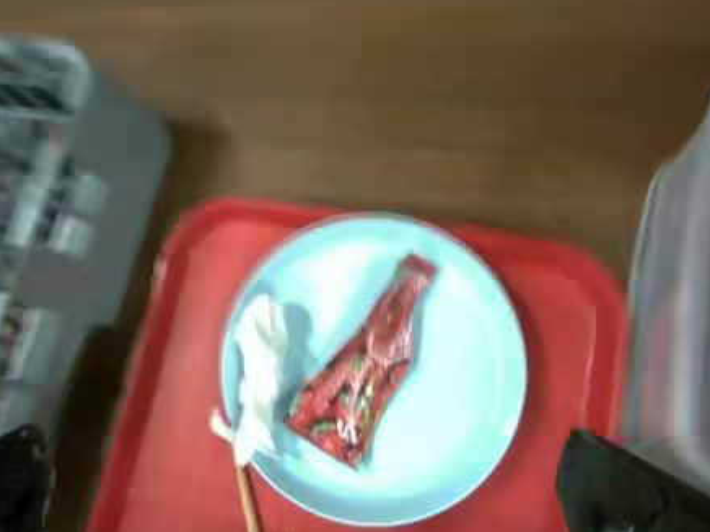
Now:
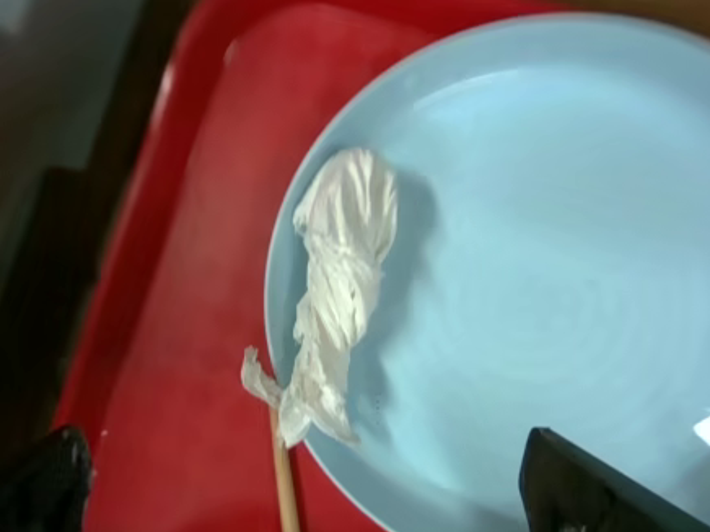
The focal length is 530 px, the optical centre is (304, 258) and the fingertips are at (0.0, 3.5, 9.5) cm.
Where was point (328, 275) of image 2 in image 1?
[254, 366]
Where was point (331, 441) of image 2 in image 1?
[266, 458]
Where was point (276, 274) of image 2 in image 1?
[227, 368]
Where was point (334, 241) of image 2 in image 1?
[254, 347]
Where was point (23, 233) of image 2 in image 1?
[78, 367]
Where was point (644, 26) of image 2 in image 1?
[399, 217]
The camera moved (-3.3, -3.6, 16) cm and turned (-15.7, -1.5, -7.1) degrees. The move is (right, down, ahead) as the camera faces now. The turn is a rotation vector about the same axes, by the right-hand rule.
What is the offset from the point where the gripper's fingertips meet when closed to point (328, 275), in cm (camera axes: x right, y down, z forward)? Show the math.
Match in image 1: (254, 366)
Lens distortion: small
Corrected for the turn = (254, 366) rotated by (15.7, 1.5, 7.1) degrees = (265, 214)
Disparity in x = 265 - 328 = -63 px
Pixels from centre = 265 - 304 = -39 px
Depth = (focal length × move right - pixels from centre × move ahead) / disparity = (530 × (-3.3) - (-39) × 16) / (-63) = (-1749 - (-624)) / (-63) = -1125 / (-63) = 17.9 cm
Right of the camera = (x - centre x) × depth / focal length = (328 - 304) × 17.9 / 530 = 0.8 cm
Down from the camera = (y - centre y) × depth / focal length = (275 - 258) × 17.9 / 530 = 0.6 cm
From the fingertips = (right, down, depth) - fingertips = (0.8, 0.6, 17.9) - (0.0, 3.5, 9.5) = (0.8, -2.9, 8.4) cm
Is that point where the fingertips would close? no
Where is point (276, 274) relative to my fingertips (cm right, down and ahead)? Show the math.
Match in image 1: (227, 368)
Lens distortion: small
Corrected for the turn = (227, 368) rotated by (15.7, 1.5, 7.1) degrees = (238, 212)
Disparity in y = 212 - 274 = -62 px
Pixels from centre = 212 - 258 = -46 px
Depth = (focal length × move down - pixels from centre × move ahead) / disparity = (530 × (-3.6) - (-46) × 16) / (-62) = (-1908 - (-736)) / (-62) = -1172 / (-62) = 18.9 cm
Right of the camera = (x - centre x) × depth / focal length = (276 - 304) × 18.9 / 530 = -1.0 cm
Down from the camera = (y - centre y) × depth / focal length = (274 - 258) × 18.9 / 530 = 0.6 cm
From the fingertips = (right, down, depth) - fingertips = (-1.0, 0.6, 18.9) - (0.0, 3.5, 9.5) = (-1.0, -2.9, 9.4) cm
Is that point where the fingertips would close? no
